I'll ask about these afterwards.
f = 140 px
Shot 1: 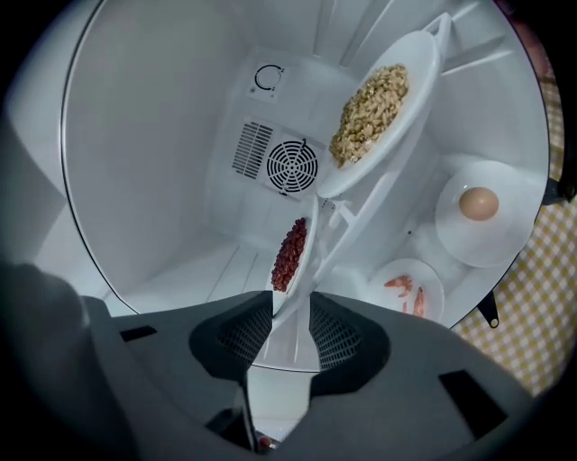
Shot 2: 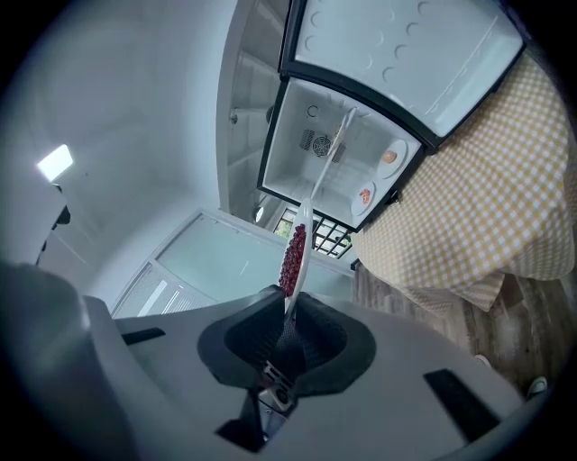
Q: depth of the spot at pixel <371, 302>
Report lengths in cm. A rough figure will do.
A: 113 cm
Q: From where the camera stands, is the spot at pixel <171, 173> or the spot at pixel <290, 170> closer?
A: The spot at pixel <290, 170>
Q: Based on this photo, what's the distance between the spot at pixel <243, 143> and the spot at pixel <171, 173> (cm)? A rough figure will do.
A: 246 cm
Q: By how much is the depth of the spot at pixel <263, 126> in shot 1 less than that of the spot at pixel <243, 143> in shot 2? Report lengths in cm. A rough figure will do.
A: 337 cm
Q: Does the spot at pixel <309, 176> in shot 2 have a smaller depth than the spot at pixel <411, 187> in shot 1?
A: No
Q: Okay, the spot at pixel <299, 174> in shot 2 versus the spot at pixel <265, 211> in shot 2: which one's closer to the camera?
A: The spot at pixel <299, 174> in shot 2
